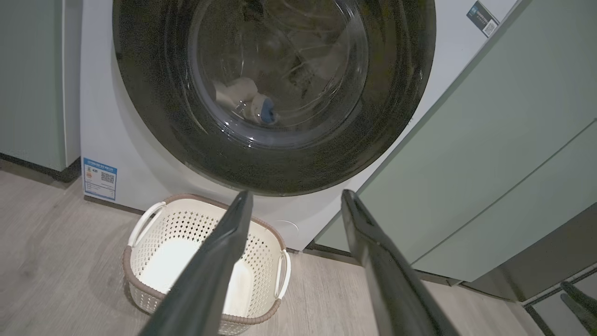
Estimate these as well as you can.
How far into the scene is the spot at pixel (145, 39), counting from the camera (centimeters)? Roughly 32.3 centimeters.
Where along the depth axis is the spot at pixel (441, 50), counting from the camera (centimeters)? I'd estimate 37.8 centimeters.
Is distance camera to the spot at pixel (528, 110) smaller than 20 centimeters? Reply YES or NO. NO
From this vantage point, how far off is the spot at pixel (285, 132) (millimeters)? Roughly 480 millimeters.
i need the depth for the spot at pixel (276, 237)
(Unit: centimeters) It's about 55.9 centimeters away.
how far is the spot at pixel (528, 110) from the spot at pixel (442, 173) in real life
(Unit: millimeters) It's about 220 millimeters.
